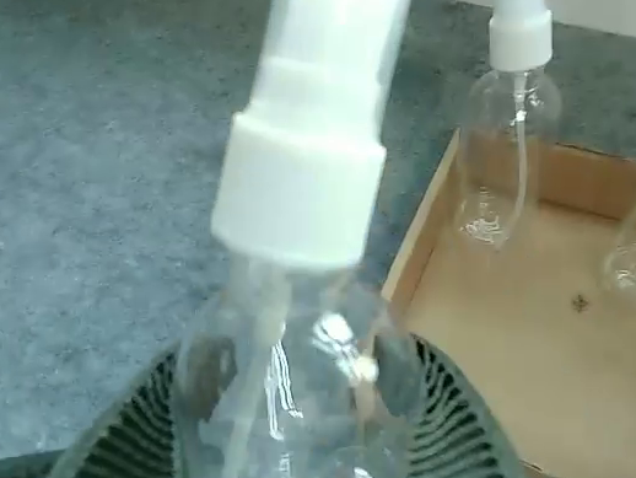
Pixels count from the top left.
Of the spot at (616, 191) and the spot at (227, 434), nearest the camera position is the spot at (227, 434).
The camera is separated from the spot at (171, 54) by 426 mm.
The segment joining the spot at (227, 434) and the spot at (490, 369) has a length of 197 mm.
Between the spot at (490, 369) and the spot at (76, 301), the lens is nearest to the spot at (490, 369).
